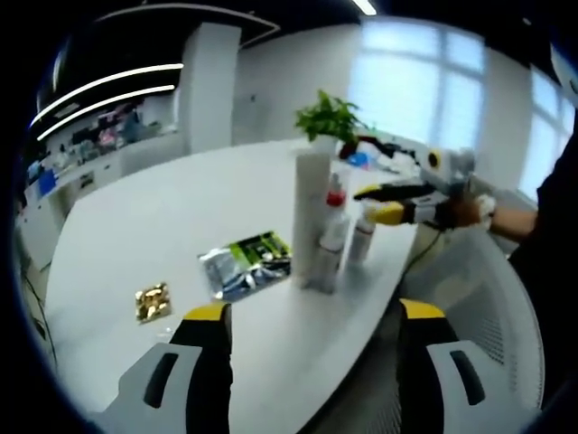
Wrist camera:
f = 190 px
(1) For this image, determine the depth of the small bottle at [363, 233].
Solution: Approximately 27.4 cm
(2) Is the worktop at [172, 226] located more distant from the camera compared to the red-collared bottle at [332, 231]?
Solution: Yes
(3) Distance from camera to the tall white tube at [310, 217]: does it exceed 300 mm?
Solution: No
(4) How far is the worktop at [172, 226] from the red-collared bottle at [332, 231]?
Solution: Approximately 36.2 cm
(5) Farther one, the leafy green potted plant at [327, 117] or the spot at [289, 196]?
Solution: The leafy green potted plant at [327, 117]
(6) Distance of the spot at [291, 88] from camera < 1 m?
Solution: No
